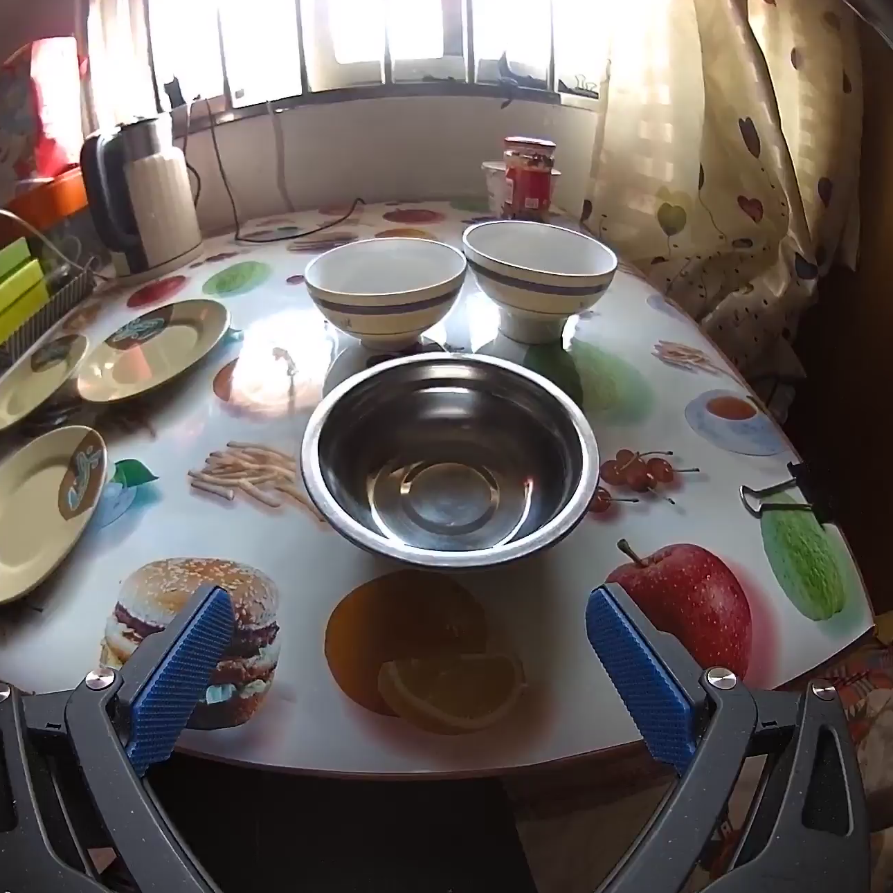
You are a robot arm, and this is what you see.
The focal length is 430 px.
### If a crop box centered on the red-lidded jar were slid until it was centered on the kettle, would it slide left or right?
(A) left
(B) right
(A) left

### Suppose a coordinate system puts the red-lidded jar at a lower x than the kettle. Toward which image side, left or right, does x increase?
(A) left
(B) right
(A) left

